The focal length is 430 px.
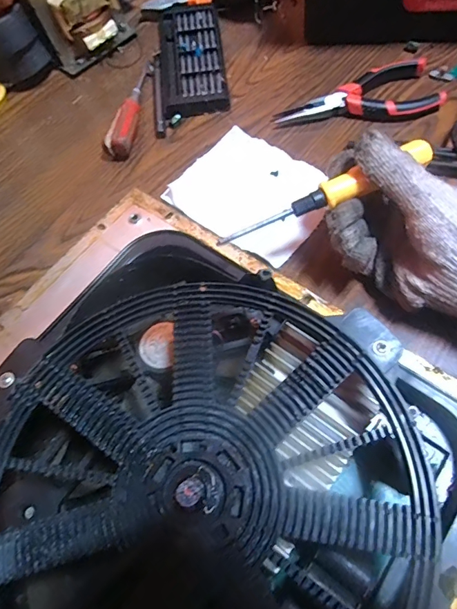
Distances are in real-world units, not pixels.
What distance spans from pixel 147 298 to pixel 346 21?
1.221ft

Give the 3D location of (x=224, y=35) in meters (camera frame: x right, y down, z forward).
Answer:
(-0.003, -0.295, 0.471)

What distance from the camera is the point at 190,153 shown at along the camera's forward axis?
1.342 feet

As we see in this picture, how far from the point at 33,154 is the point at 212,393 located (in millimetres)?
330

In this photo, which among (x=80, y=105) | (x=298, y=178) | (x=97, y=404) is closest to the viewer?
(x=97, y=404)

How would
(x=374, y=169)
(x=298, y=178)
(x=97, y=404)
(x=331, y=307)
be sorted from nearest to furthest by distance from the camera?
(x=97, y=404)
(x=374, y=169)
(x=331, y=307)
(x=298, y=178)

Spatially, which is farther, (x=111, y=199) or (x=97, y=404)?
(x=111, y=199)

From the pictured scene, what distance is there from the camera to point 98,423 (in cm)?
23.5

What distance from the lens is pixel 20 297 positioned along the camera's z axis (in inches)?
14.03

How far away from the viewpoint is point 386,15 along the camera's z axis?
42.4cm

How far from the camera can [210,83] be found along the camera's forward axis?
42.5 centimetres

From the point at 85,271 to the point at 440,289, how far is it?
0.27 meters

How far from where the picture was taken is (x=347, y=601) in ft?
0.71

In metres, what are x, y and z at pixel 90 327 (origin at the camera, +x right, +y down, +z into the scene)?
(-0.082, 0.014, 0.258)

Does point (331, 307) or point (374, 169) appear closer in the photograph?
point (374, 169)

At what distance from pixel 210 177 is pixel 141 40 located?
0.22 meters

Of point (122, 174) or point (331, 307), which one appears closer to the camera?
point (331, 307)

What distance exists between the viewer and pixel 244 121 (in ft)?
1.36

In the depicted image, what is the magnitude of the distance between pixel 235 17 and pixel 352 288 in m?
0.36

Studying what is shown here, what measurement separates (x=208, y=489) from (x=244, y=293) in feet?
0.36

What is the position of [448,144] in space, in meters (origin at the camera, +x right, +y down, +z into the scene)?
(0.196, -0.142, 0.370)

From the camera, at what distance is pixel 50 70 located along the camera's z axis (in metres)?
0.47

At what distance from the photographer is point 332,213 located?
0.29 meters
